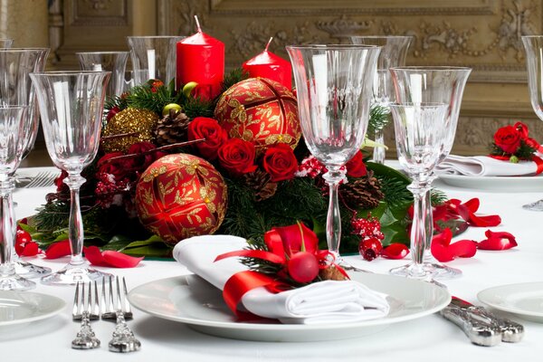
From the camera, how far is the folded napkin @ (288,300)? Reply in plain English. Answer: Looking through the camera, the folded napkin @ (288,300) is about 1.20 meters away.
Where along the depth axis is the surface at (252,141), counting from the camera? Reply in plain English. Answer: The surface at (252,141) sits 1.62 meters from the camera.
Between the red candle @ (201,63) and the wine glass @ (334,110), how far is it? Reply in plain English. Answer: The 3D distance between the wine glass @ (334,110) and the red candle @ (201,63) comes to 0.33 meters.
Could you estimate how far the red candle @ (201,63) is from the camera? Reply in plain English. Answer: The distance from the camera to the red candle @ (201,63) is 1.72 meters.
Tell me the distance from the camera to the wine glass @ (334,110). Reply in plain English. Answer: The distance between the lens and the wine glass @ (334,110) is 1.43 meters.
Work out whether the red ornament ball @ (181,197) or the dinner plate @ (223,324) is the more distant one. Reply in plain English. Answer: Checking the red ornament ball @ (181,197) against the dinner plate @ (223,324), the farther from the camera turns out to be the red ornament ball.
